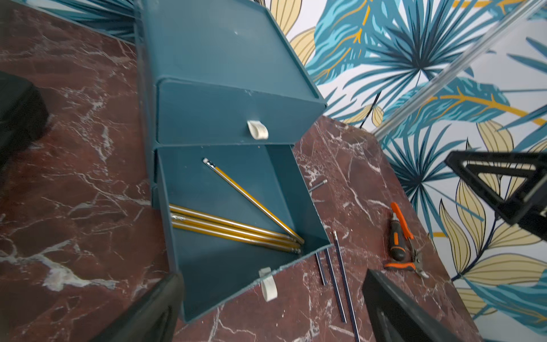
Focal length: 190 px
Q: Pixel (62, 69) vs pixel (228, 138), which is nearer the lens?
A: pixel (228, 138)
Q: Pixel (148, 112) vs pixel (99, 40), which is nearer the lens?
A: pixel (148, 112)
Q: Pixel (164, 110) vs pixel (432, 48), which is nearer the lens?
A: pixel (164, 110)
